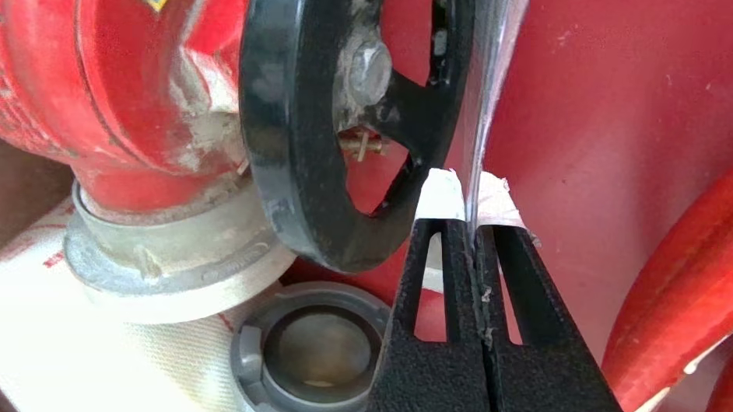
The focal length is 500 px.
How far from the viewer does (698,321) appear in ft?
0.461

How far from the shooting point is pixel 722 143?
18.3 centimetres

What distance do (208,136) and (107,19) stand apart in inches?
1.84

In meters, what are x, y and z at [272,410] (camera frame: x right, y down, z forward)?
(-0.049, 0.108, 0.273)

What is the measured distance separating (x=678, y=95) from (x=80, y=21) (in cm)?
19.6

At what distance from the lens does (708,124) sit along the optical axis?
0.182 m

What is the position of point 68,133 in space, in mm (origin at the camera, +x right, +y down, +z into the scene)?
(-84, -21, 152)

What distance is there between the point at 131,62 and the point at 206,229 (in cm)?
7.6

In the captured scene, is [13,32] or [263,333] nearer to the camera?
[13,32]

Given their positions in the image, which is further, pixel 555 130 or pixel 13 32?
pixel 555 130

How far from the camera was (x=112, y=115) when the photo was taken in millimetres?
143

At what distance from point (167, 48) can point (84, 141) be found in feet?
0.120

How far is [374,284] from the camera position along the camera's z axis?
333 mm

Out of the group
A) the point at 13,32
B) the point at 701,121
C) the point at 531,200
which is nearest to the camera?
the point at 13,32

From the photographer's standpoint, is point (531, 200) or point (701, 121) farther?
point (531, 200)

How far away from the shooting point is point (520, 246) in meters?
0.112

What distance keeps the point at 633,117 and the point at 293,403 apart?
8.61 inches

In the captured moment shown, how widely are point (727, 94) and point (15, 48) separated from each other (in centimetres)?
22.5

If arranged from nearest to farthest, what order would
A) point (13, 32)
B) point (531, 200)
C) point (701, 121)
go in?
point (13, 32) → point (701, 121) → point (531, 200)

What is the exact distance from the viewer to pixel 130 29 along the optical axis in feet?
0.447

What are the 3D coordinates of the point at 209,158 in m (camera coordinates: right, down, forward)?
(-0.051, -0.016, 0.173)

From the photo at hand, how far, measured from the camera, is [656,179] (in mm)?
204

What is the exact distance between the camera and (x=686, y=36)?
0.557 feet
